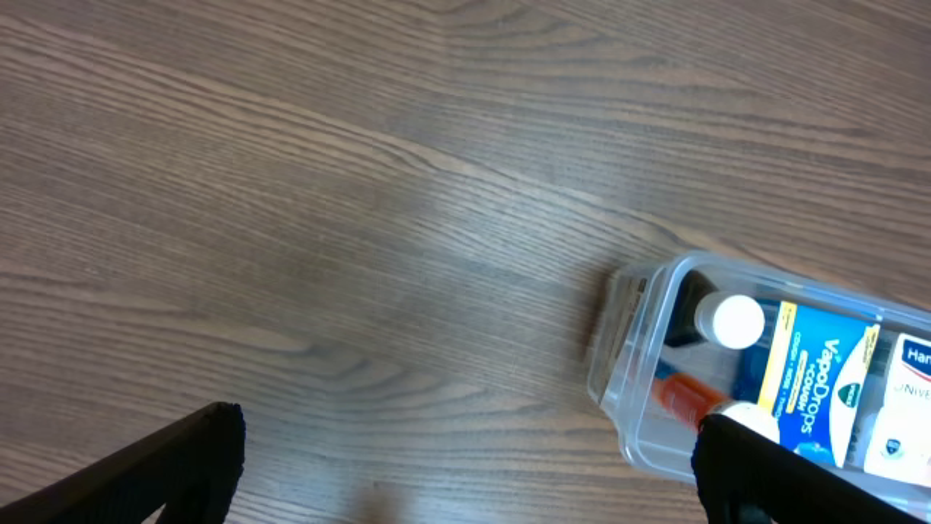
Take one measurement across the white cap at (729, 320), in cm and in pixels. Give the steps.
Actual span ~ 2.9 cm
Edges: (725, 346), (734, 294)
Span in the image = sqrt((734 - 725)**2 + (346 - 294)**2) = 53 px
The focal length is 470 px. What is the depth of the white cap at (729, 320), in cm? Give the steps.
Distance = focal length * actual span / span in the image = 470 * 2.9 / 53 = 25.7 cm
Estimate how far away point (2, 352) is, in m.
0.324
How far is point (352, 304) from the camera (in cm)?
34.7
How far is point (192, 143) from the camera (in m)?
0.330
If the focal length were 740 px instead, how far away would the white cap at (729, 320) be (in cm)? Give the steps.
Distance = focal length * actual span / span in the image = 740 * 2.9 / 53 = 40.5 cm
